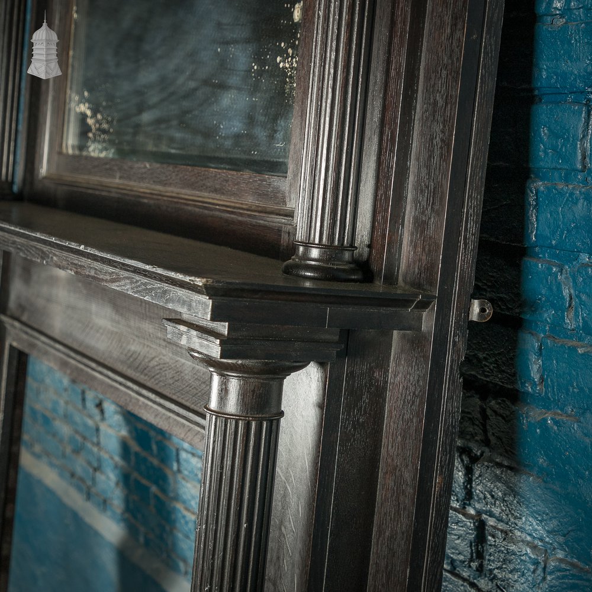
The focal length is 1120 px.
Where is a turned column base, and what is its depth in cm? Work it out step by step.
Pixel: (324, 263)
Endpoints: (286, 261), (359, 267)
Apparent size = √((359 - 286)² + (267 - 261)²) = 73 px
Real size ≈ 10.0 cm
Distance from the camera = focal length × real size / apparent size = 1120 × 10.0 / 73 = 153.4 cm
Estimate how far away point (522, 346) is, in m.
1.647
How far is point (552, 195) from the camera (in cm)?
160.6
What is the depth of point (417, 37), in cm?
153.3
